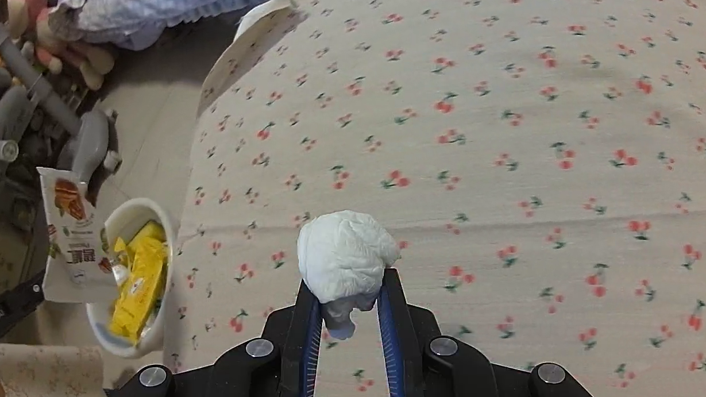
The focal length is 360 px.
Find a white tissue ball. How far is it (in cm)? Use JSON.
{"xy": [347, 249], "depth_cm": 11.6}
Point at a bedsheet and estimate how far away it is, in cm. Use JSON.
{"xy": [570, 114], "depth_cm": 19.6}
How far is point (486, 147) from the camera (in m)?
0.213
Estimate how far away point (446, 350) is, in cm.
7.4
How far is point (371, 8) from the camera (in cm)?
30.7
